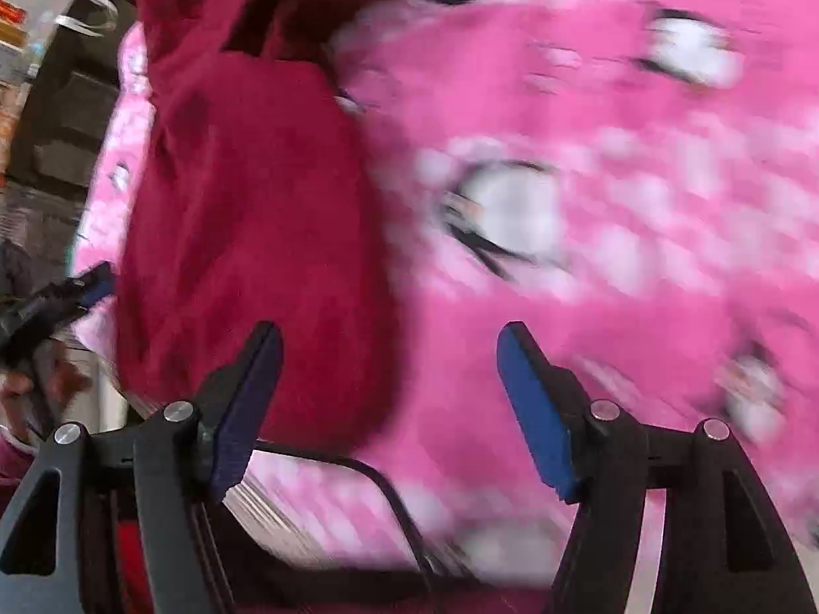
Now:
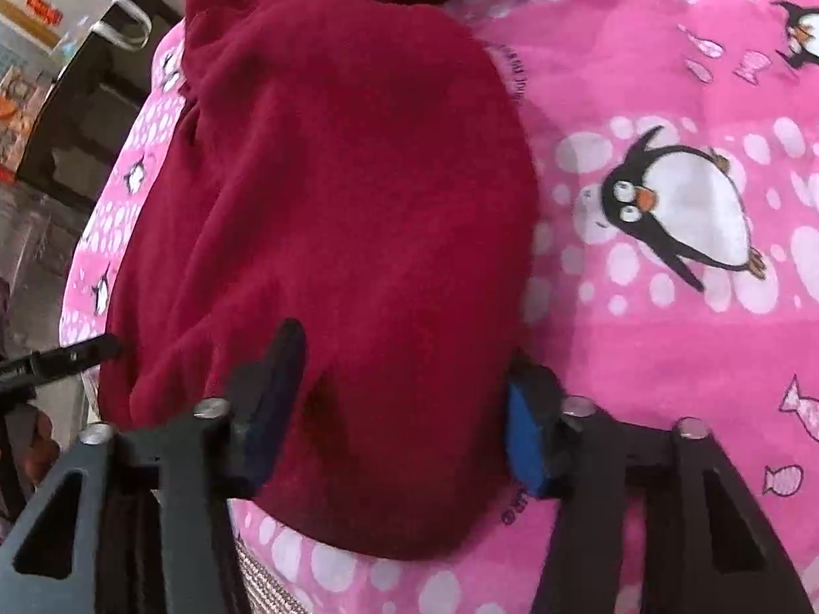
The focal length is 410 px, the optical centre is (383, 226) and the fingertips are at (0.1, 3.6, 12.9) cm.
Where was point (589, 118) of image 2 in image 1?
[439, 138]
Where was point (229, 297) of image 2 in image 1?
[205, 282]
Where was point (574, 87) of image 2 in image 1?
[432, 110]
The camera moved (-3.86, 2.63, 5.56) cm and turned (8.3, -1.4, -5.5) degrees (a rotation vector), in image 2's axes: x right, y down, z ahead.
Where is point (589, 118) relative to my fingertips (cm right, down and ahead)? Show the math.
Match in image 1: (439, 138)
Lens distortion: too large to triangulate
Estimated depth ≈ 12.2 cm
Right of the camera ≈ 6.9 cm
Down from the camera ≈ -3.6 cm
Offset = (right, down, depth) - fingertips = (6.9, -3.6, 12.2) - (0.1, 3.6, 12.9) = (6.8, -7.2, -0.7) cm
Would the fingertips close on that exact spot? no
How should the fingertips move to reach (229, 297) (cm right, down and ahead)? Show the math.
Match in image 1: (205, 282)
Lens distortion: small
With the camera's turn undone = (205, 282) rotated by (-8.3, 1.4, 5.5) degrees = (205, 326)
Parallax in y = 326 - 297 = 29 px
Pixels from centre = 326 - 226 = 100 px
Depth = (focal length × move down - pixels from centre × move ahead) / parallax = (410 × 2.63 - 100 × 5.56) / 29 = (1078.3 - 556) / 29 = 522.3 / 29 = 18.0 cm
Right of the camera ≈ -7.3 cm
Down from the camera ≈ 3.3 cm
Offset = (right, down, depth) - fingertips = (-7.3, 3.3, 18.0) - (0.1, 3.6, 12.9) = (-7.4, -0.3, 5.1) cm
Would the fingertips close on that exact spot? no
